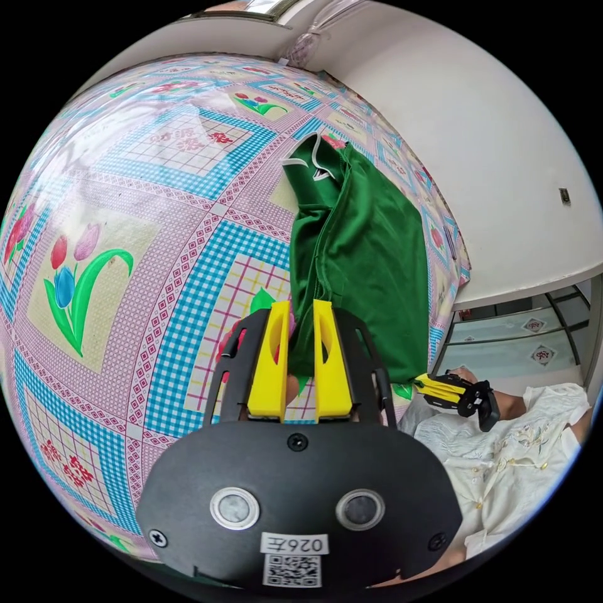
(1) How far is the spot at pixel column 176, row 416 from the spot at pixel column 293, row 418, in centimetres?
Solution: They're about 16.2 centimetres apart.
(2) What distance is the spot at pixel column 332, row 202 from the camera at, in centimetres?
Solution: The camera is 31.9 centimetres from the spot at pixel column 332, row 202.
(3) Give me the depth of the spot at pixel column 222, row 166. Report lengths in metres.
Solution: Estimated at 0.235 metres.
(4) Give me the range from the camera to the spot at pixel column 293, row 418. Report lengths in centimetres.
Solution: It's 23.3 centimetres away.
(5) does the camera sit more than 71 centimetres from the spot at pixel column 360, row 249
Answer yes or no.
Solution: No.
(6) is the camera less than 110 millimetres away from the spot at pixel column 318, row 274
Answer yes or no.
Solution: No.
